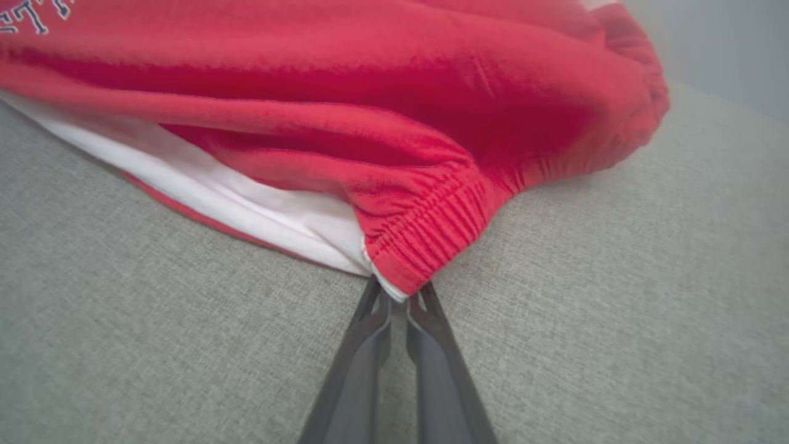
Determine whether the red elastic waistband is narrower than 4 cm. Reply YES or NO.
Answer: YES
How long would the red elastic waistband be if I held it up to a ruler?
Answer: 4.4 cm
